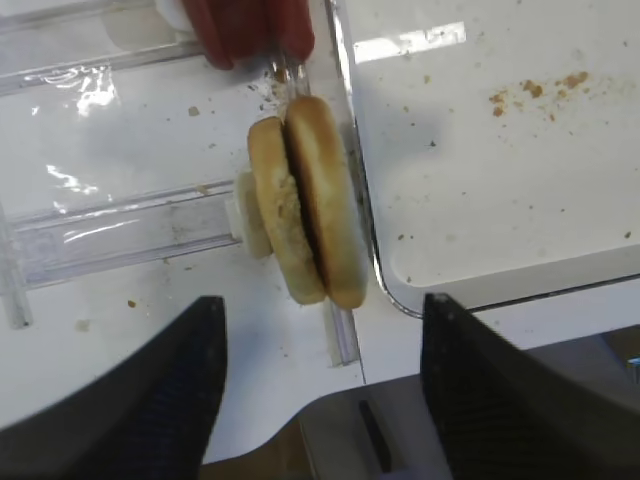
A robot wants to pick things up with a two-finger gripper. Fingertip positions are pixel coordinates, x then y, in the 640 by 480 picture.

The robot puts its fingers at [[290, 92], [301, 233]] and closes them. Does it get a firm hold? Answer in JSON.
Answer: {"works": false, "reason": "finger_hits_object"}

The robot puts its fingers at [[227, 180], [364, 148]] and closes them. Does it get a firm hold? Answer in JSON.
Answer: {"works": true}

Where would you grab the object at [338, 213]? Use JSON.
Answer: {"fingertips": [[235, 222], [374, 190]]}

